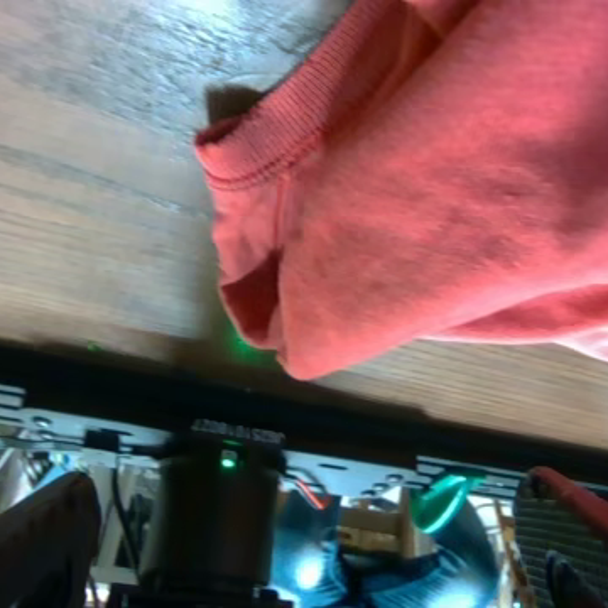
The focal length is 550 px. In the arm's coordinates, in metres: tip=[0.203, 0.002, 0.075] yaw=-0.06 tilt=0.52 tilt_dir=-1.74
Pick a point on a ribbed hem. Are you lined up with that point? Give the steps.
Ribbed hem: pixel (254, 144)
Spot straight below the gripper: (319, 261)
Offset right in the image ≈ -0.017 m
Offset up in the image ≈ 0.007 m
Image right, in the arm's axes = (cos(yaw), sin(yaw)) = (cos(-0.06), sin(-0.06)) = (0.998, -0.060)
Image up, in the arm's axes = (-sin(yaw), cos(yaw)) = (0.060, 0.998)
Move = offset right × image right + offset up × image up = -0.017 × (0.998, -0.060) + 0.007 × (0.060, 0.998) = (-0.017, 0.008) m
Goal = tip + move = (0.203, 0.002) + (-0.017, 0.008) = (0.186, 0.010) m
Length of the move = √((-0.017)² + 0.008²) = 0.019 m
Lined up (within 0.02 m)? 0.019 < 0.02, so yes
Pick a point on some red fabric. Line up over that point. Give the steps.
Red fabric: pixel (531, 171)
Spot straight below the gripper: (319, 261)
Offset right in the image ≈ 0.037 m
Offset up in the image ≈ 0.031 m
Image right, in the arm's axes = (cos(yaw), sin(yaw)) = (cos(-0.06), sin(-0.06)) = (0.998, -0.060)
Image up, in the arm's axes = (-sin(yaw), cos(yaw)) = (0.060, 0.998)
Move = offset right × image right + offset up × image up = 0.037 × (0.998, -0.060) + 0.031 × (0.060, 0.998) = (0.039, 0.029) m
Goal = tip + move = (0.203, 0.002) + (0.039, 0.029) = (0.242, 0.031) m
Length of the move = √(0.039² + 0.029²) = 0.049 m
Lined up already (within 0.02 m)? 0.049 ≥ 0.02, so no
